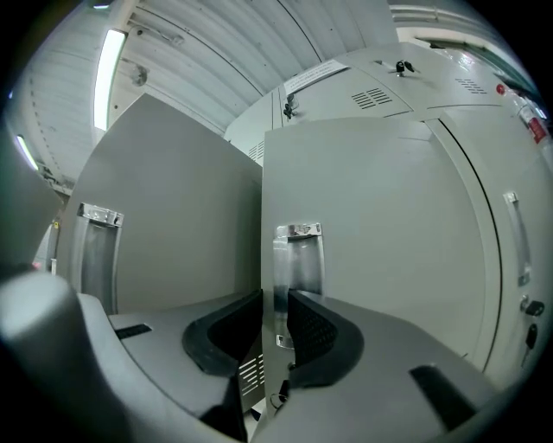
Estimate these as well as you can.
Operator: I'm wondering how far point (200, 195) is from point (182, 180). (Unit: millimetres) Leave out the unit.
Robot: 25
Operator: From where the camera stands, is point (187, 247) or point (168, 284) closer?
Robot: point (168, 284)
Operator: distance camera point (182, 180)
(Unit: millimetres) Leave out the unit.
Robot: 115
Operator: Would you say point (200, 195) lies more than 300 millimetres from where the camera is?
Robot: No.
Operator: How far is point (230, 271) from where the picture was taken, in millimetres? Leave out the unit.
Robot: 145
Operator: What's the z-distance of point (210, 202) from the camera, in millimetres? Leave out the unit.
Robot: 140
